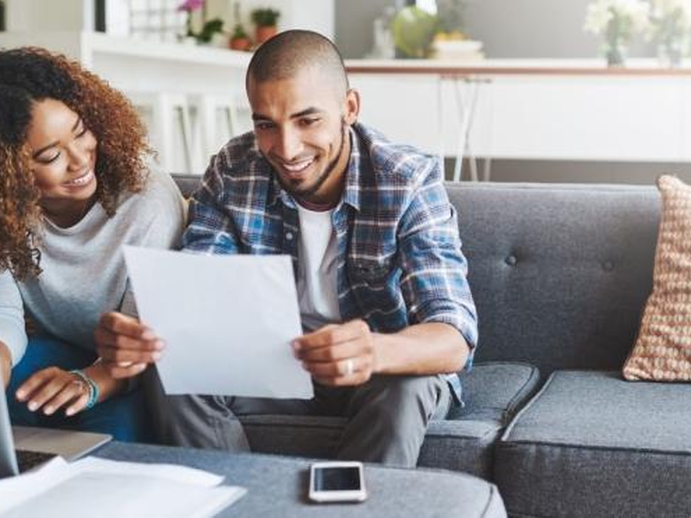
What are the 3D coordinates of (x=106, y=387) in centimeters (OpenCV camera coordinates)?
(-38, 20, 179)

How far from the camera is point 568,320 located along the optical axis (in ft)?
7.56

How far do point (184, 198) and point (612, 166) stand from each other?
174 inches

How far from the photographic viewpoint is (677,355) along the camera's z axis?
2105 mm

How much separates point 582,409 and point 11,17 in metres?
3.79

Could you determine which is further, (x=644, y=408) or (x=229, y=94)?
(x=229, y=94)

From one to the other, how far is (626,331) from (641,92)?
12.8 ft

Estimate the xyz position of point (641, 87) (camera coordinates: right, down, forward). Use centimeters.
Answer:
(153, -89, 590)

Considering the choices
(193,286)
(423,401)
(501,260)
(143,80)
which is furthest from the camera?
(143,80)

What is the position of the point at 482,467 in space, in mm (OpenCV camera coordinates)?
(219, 333, 1822)

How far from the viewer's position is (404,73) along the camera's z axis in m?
5.03

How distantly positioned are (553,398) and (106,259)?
0.82m

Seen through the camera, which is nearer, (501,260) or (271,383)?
(271,383)

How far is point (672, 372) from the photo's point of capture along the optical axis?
2.10 m

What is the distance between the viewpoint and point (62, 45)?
410cm

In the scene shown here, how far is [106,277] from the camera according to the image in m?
1.96

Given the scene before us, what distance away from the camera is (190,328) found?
1.49 metres

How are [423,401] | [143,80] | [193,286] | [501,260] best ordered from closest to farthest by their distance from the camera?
1. [193,286]
2. [423,401]
3. [501,260]
4. [143,80]

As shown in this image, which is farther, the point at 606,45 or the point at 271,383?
the point at 606,45

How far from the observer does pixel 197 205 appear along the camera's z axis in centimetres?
203

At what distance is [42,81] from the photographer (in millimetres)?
1891

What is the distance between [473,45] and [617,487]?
190 inches

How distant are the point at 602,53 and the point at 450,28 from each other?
2.90 ft
